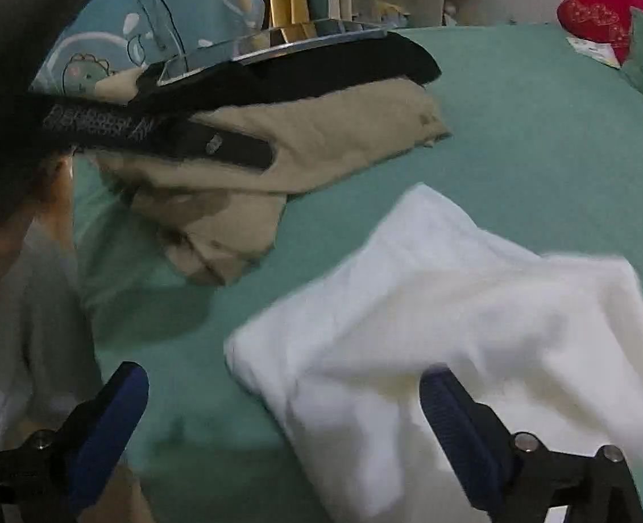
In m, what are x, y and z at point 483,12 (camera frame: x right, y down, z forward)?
(0.905, -1.318, 1.367)

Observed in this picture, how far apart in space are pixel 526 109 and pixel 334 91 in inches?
13.22

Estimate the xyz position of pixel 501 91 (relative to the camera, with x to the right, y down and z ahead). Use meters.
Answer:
(0.293, -0.269, 0.457)

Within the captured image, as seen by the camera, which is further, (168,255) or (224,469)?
(168,255)

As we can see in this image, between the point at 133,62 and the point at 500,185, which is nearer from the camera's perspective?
the point at 500,185

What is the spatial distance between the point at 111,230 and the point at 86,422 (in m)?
0.247

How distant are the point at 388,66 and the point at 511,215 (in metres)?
0.188

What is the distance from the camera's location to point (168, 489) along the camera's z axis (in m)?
0.156

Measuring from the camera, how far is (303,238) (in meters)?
0.272

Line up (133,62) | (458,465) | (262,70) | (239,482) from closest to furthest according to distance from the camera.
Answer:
(458,465)
(239,482)
(262,70)
(133,62)

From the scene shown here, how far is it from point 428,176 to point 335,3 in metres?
1.390

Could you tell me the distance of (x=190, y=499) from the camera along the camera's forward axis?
15.3 cm

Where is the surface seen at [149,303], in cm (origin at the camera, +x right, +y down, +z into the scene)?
(-12.6, 3.1, 23.4)

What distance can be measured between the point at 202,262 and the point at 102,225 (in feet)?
0.398

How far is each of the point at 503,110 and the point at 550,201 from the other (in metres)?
0.189

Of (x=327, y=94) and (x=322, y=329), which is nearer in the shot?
(x=322, y=329)

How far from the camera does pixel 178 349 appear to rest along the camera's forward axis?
0.699ft

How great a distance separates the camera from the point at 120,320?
22.4cm

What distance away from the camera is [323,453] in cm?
15.9

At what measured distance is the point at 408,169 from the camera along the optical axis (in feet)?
1.063

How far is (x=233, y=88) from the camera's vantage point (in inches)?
10.53

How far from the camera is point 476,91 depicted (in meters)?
0.448

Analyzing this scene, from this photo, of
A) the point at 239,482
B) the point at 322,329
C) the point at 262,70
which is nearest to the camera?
the point at 239,482
